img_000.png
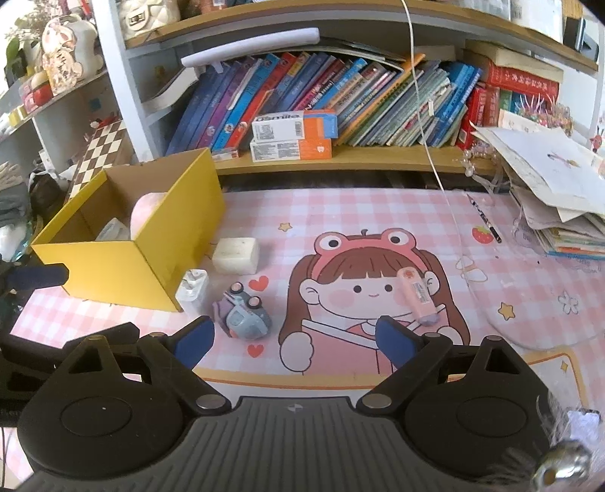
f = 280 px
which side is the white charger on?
left
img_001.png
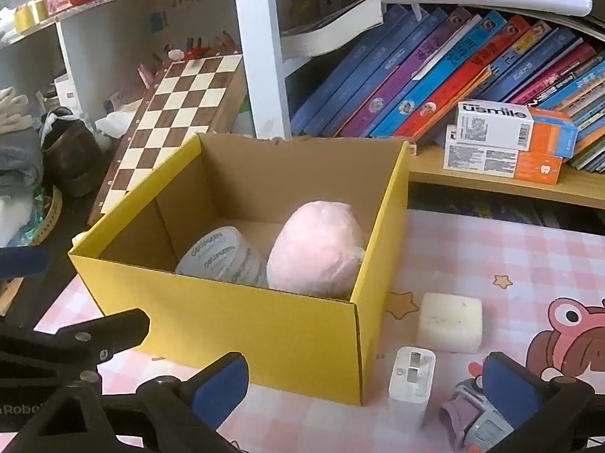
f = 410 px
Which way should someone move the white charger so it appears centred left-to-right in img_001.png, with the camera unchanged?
left
